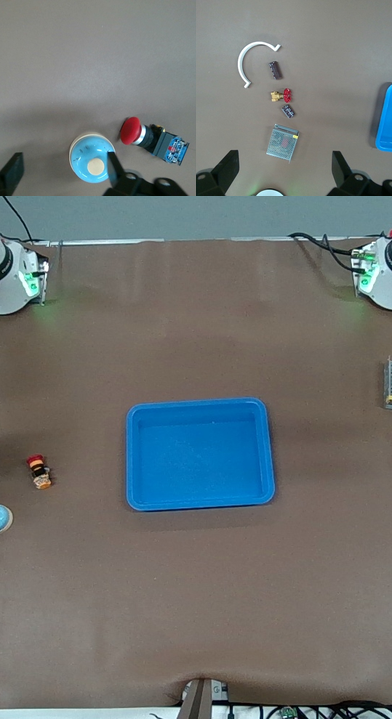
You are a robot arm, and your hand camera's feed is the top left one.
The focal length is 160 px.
So is the red push button at (135, 131) left of the fingers, or right of them? Answer: right
Let me know the depth of the red push button at (135, 131). Report lengths in cm. Number only. Answer: 19
